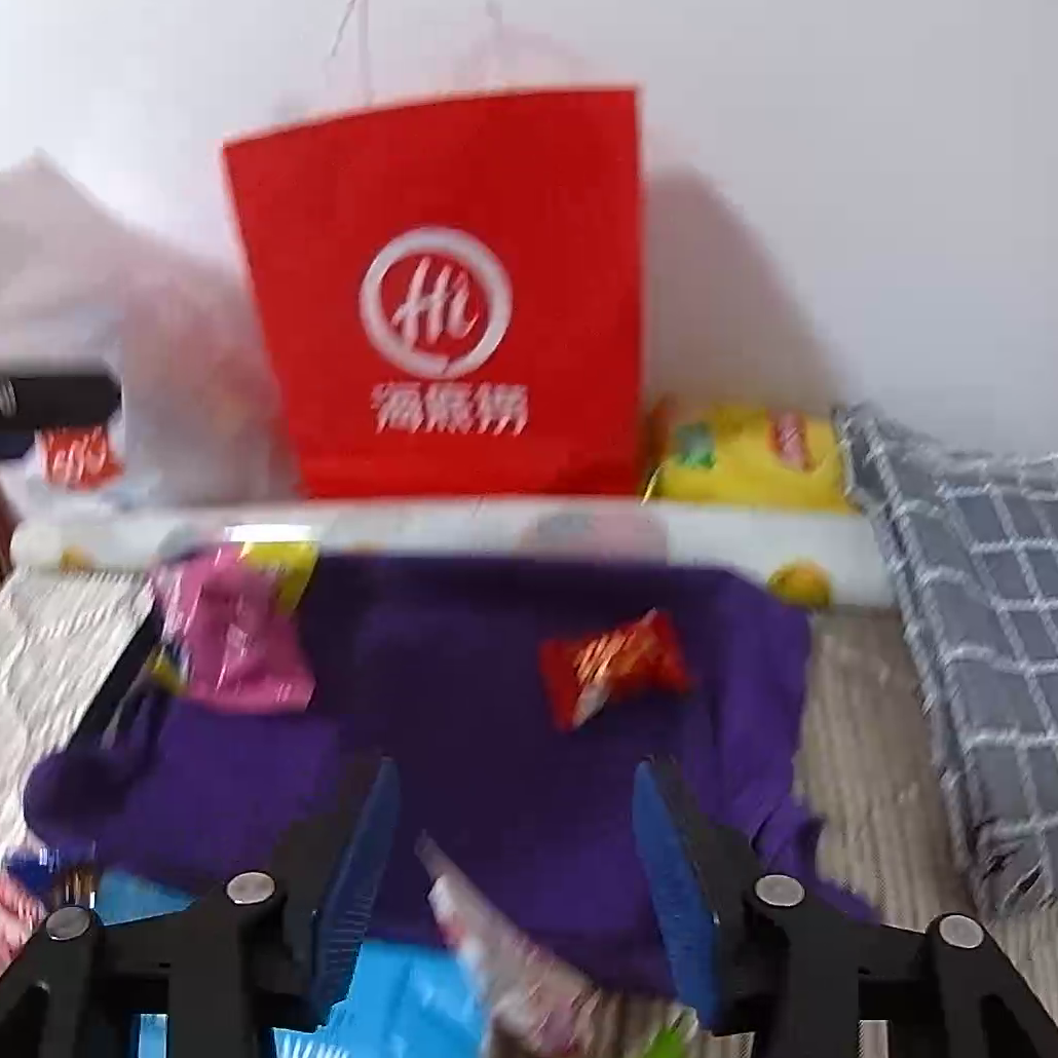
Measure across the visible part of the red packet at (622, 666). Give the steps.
Real size ≈ 6.9 cm
Edge pixels: (543, 690), (681, 650)
Apparent size = sqrt((681 - 543)^2 + (690 - 650)^2) = 144 px
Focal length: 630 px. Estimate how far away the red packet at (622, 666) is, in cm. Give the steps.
Depth = focal length * real size / apparent size = 630 * 6.9 / 144 = 30.2 cm
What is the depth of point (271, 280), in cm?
31.1
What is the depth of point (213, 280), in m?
0.422
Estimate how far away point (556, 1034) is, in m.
0.154
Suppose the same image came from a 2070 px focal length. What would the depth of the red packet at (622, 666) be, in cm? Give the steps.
Depth = focal length * real size / apparent size = 2070 * 6.9 / 144 = 99.2 cm
